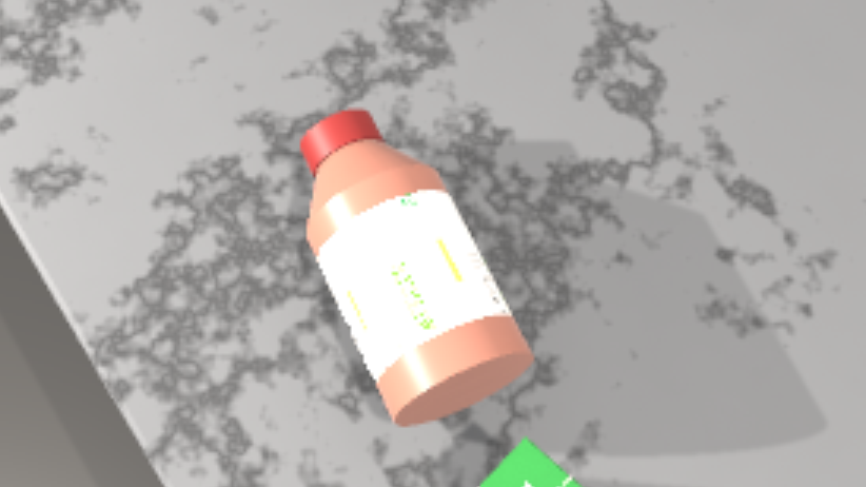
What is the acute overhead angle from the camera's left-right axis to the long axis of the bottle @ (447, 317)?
About 65 deg.
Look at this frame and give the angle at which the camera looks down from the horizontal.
About 66 deg.
